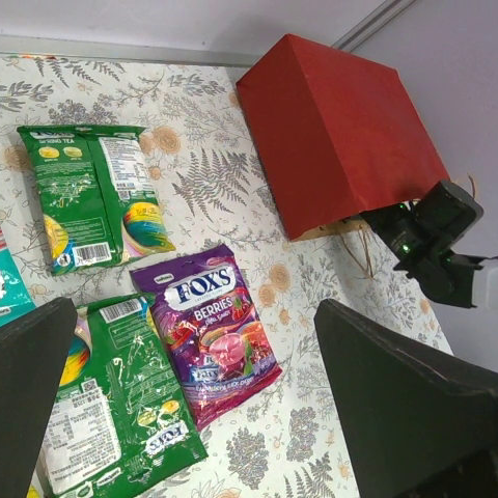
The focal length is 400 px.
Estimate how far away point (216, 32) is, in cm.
61.0
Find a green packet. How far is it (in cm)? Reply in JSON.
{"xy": [121, 433], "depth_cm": 33.7}
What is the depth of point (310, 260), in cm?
61.1
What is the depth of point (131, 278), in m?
0.42
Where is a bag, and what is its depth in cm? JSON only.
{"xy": [204, 311], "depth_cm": 43.5}
